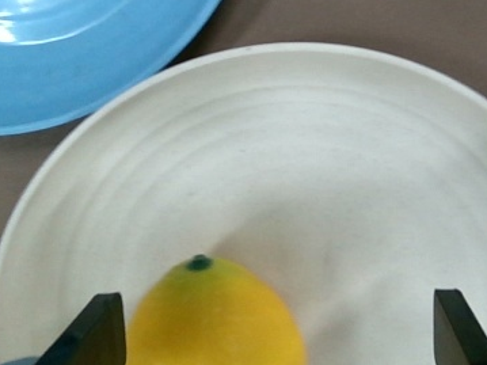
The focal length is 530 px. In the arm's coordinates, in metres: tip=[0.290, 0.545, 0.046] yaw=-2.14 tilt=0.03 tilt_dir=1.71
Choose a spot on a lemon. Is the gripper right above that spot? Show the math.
Lemon: pixel (216, 348)
Going straight down, the gripper lands at: (288, 243)
Gap right in the image ≈ -0.019 m
Gap up in the image ≈ -0.011 m
Image right, in the arm's axes = (cos(yaw), sin(yaw)) = (cos(-2.14), sin(-2.14)) = (-0.539, -0.842)
Image up, in the arm's axes = (-sin(yaw), cos(yaw)) = (0.842, -0.539)
Move = gap right × image right + gap up × image up = -0.019 × (-0.539, -0.842) + (-0.011) × (0.842, -0.539) = (0.001, 0.022) m
New position = tip + move = (0.290, 0.545) + (0.001, 0.022) = (0.291, 0.567) m
Distance to move = √(0.001² + 0.022²) = 0.022 m
Lined up (within 0.02 m)? 0.022 ≥ 0.02, so no
